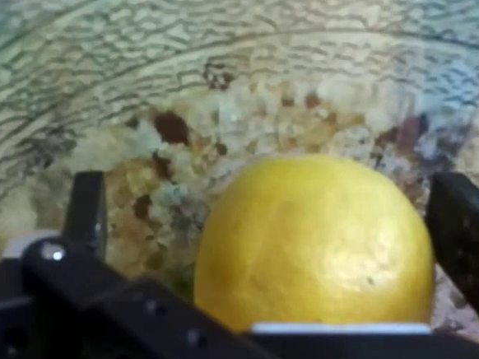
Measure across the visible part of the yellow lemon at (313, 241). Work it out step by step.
Real size ≈ 5.2 cm
Edge pixels: (198, 246), (428, 237)
Apparent size = √((428 − 198)² + (246 − 237)²) = 230 px
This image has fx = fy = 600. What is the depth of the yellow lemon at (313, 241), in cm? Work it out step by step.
Depth = focal length × real size / apparent size = 600 × 5.2 / 230 = 13.6 cm
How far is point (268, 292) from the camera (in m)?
0.126
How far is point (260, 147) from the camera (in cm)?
18.3
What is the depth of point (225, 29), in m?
0.130
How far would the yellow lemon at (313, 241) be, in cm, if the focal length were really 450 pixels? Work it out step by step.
Depth = focal length × real size / apparent size = 450 × 5.2 / 230 = 10.2 cm
